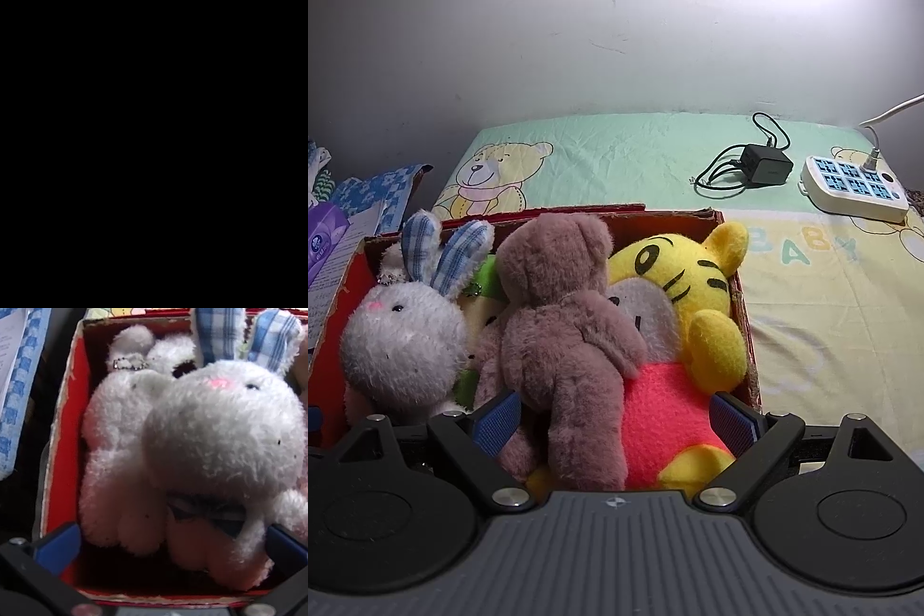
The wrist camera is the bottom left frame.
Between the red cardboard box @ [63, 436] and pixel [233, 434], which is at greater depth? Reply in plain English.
Between the red cardboard box @ [63, 436] and pixel [233, 434], the more distant from the lens is the red cardboard box @ [63, 436].
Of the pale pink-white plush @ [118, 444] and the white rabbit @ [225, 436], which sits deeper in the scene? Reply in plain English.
Of the pair the pale pink-white plush @ [118, 444] and the white rabbit @ [225, 436], the one farther out is the pale pink-white plush.
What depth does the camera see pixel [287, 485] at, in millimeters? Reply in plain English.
Pixel [287, 485] lies at roughly 121mm from the camera.
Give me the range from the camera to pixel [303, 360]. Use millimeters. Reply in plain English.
The scene depth at pixel [303, 360] is 154mm.
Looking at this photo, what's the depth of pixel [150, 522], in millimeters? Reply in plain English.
Pixel [150, 522] has a depth from the camera of 172mm.
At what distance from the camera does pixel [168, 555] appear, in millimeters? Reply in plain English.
The z-distance from the camera to pixel [168, 555] is 192mm.
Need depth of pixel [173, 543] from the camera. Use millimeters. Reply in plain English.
From the lens, pixel [173, 543] is about 165mm away.
